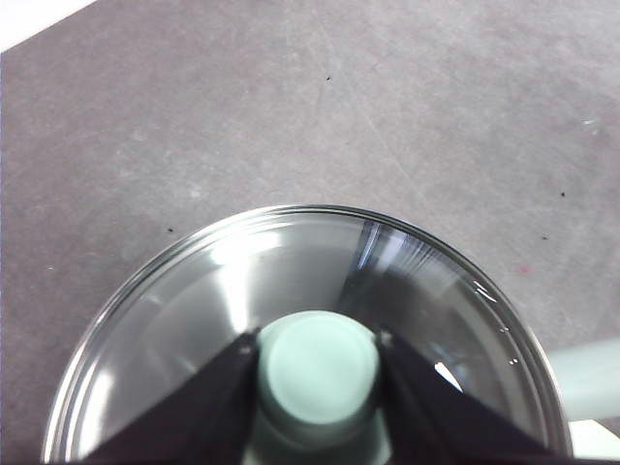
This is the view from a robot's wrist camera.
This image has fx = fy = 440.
Need depth of the lid located at x=233, y=291 from the camera. No need to be exact. Approx. 7 inches
At what distance from the camera does pixel x=218, y=216 appear? No need to be exact. Approx. 14 inches
Give me the range from the camera to pixel x=477, y=199. No need to be exact. Approx. 15 inches
How far away from the viewer does the mint-green knob located at x=318, y=367 sit? No need to be exact. Approx. 4 inches
Is the separation between pixel x=159, y=21 and the camera under 8 inches? No
Can you tell me whether pixel x=466, y=320 or pixel x=603, y=96 is closer to the camera? Pixel x=466, y=320
